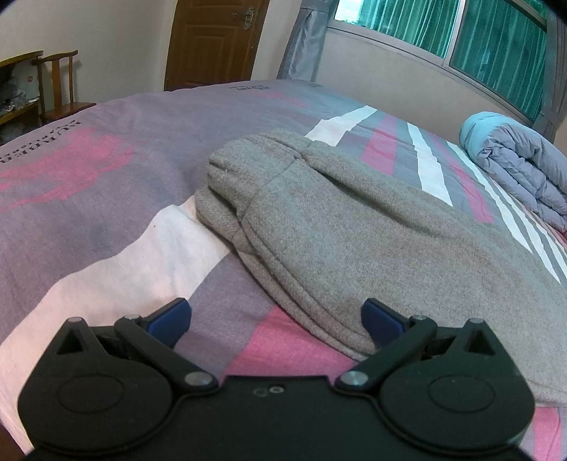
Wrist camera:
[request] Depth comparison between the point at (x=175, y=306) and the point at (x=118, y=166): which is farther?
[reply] The point at (x=118, y=166)
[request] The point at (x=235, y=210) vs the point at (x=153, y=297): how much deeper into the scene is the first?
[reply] Approx. 4.2 cm
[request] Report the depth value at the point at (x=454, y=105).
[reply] Approx. 116.9 cm
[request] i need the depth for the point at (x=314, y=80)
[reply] Approx. 141.1 cm
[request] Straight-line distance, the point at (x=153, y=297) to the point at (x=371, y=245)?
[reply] Approx. 13.3 cm
